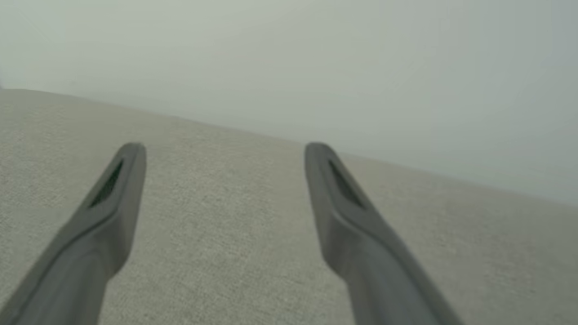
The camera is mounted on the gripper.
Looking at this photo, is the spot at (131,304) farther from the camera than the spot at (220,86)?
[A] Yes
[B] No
[B]
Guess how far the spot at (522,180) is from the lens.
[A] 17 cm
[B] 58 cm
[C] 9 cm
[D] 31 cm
[B]
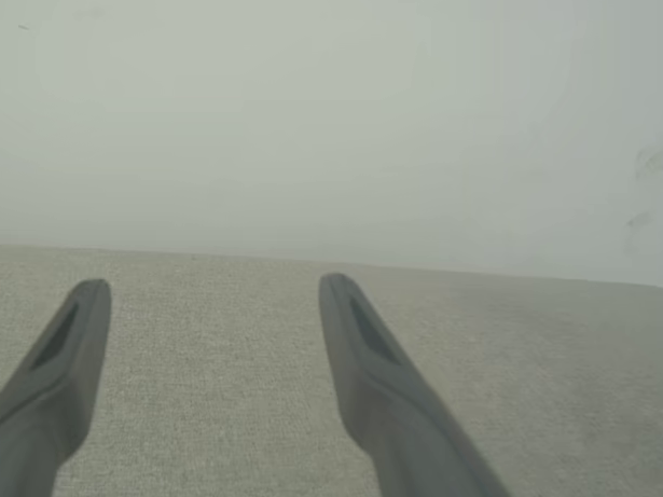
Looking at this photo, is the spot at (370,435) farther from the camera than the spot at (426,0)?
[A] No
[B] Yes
[A]
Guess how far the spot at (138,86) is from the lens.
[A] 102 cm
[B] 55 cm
[B]
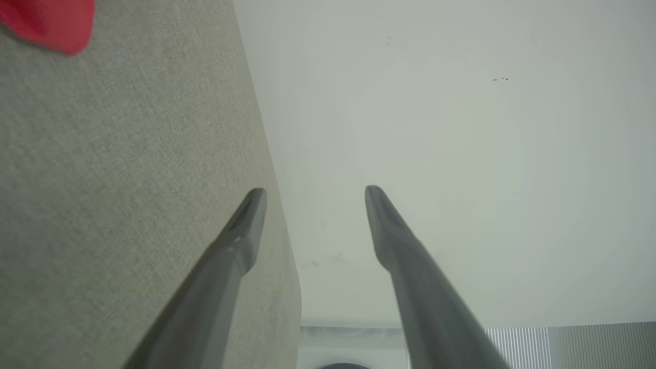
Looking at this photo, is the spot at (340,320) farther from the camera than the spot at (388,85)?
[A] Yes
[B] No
[A]
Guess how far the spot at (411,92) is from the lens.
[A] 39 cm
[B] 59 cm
[B]
